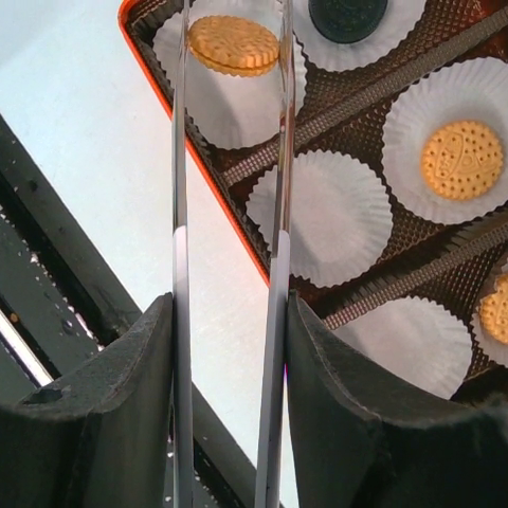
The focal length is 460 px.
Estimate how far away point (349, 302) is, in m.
0.277
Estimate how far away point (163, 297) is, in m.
0.140
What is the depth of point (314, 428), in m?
0.088
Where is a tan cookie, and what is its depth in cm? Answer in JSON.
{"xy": [461, 159], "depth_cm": 27.8}
